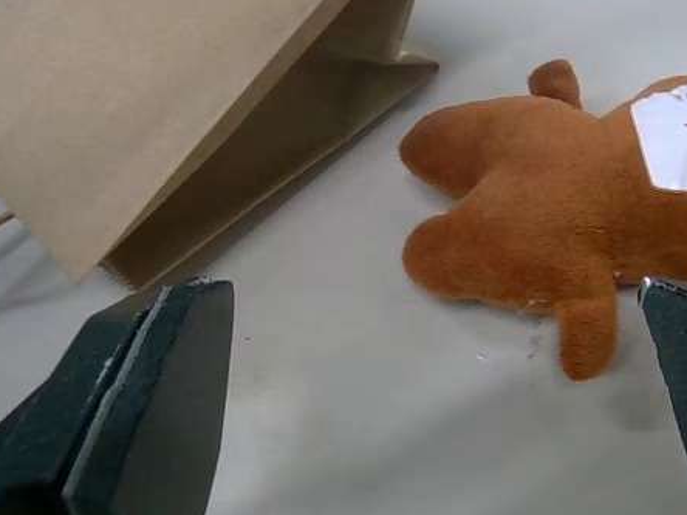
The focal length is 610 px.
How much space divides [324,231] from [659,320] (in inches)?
4.64

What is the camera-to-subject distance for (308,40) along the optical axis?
170 millimetres

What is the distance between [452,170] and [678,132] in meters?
0.06

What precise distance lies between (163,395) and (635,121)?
0.490 ft

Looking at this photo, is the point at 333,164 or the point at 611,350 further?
the point at 333,164

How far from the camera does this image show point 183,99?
0.553 ft

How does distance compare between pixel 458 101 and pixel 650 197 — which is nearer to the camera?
pixel 650 197

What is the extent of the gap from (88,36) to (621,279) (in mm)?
171

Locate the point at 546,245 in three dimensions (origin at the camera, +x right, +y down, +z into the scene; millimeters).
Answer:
(54, -3, 160)

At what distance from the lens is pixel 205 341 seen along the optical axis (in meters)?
0.08

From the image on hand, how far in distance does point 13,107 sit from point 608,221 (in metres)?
0.18

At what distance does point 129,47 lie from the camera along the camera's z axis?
0.18m

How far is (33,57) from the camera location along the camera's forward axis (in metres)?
0.19

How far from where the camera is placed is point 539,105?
0.18 m

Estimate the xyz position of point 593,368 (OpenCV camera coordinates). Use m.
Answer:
(0.064, 0.028, 0.155)

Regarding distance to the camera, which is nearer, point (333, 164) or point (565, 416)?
point (565, 416)

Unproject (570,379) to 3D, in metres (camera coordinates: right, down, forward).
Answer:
(0.059, 0.032, 0.158)

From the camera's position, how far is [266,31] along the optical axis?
16.7 centimetres

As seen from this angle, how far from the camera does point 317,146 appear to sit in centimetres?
22.0

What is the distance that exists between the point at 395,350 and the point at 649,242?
7.4 centimetres

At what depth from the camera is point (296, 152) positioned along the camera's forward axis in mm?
219
